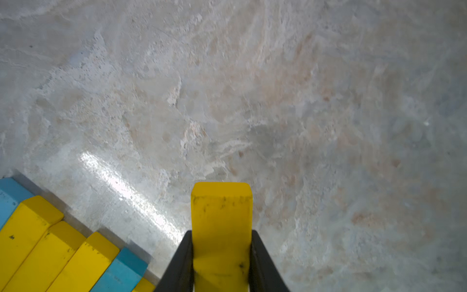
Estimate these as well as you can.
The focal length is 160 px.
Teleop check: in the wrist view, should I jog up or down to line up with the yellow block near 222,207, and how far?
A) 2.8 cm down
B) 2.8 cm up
B) 2.8 cm up
